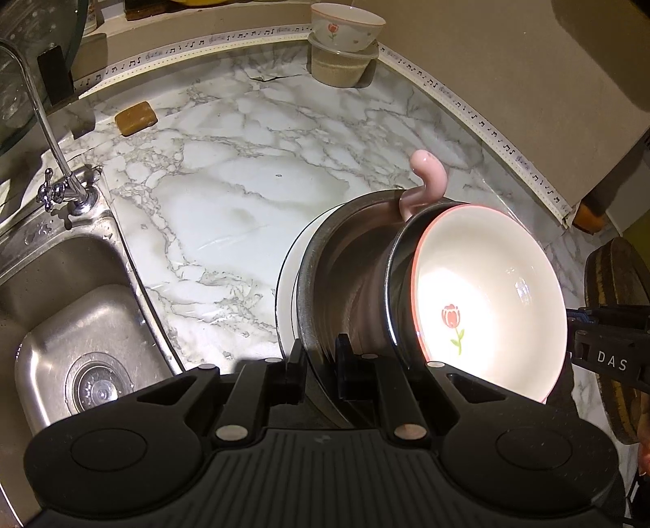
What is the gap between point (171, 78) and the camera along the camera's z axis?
325mm

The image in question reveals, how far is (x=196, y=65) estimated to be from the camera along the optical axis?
0.335 m

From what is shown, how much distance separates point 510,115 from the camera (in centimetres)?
31.2

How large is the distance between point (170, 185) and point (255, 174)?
85 millimetres

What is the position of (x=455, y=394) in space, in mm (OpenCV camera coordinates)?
(36, 33, 70)

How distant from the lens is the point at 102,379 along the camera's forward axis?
0.279m

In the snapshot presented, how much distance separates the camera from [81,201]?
249 mm

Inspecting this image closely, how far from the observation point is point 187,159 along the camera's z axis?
0.934 feet

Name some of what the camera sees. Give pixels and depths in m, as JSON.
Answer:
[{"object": "tulip bowl", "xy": [488, 301], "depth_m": 0.159}]

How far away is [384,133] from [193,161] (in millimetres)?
247

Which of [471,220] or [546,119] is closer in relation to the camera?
[471,220]

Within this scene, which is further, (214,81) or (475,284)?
(214,81)

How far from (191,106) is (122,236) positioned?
0.686 ft

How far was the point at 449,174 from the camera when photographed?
0.361 m

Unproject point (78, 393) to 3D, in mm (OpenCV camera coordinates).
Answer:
(-289, 151, 256)

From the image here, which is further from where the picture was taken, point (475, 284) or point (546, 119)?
point (546, 119)

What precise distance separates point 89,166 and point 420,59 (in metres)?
0.475

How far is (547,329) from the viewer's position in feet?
0.444
